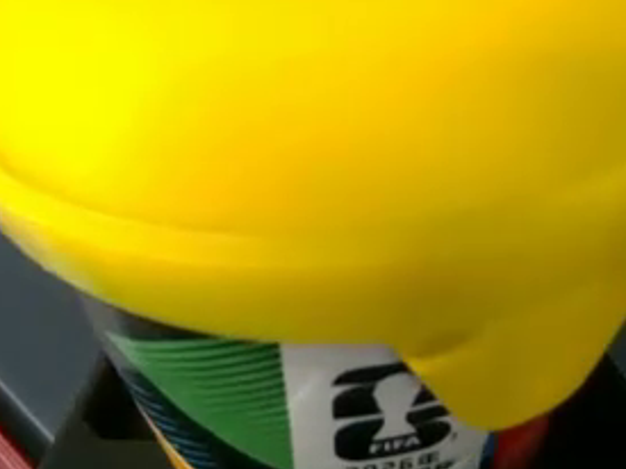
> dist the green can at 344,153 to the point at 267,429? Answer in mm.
25
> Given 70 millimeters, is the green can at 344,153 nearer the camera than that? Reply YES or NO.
YES
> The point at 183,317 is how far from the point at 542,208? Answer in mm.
24
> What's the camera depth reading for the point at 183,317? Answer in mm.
50
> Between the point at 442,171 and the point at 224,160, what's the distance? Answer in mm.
14
